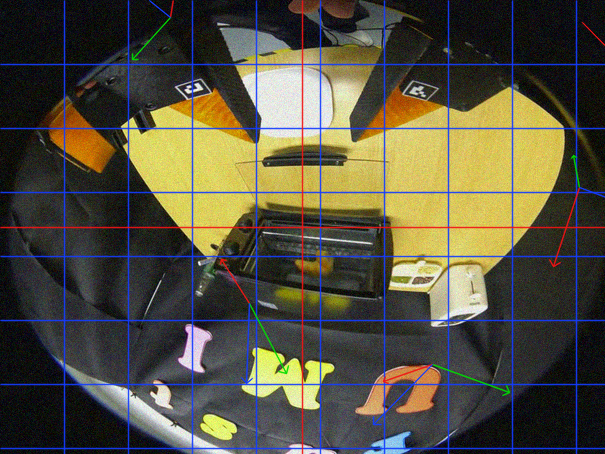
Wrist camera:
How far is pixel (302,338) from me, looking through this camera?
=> 25.7 inches
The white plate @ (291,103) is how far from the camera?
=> 9.2 inches
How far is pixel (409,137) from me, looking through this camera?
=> 9.1 inches
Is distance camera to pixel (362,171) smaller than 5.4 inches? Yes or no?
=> no
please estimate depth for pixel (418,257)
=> 17.7 inches
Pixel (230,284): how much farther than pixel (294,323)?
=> 6.2 inches
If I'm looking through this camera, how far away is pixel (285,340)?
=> 26.0 inches
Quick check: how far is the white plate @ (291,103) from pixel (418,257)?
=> 18.8 inches
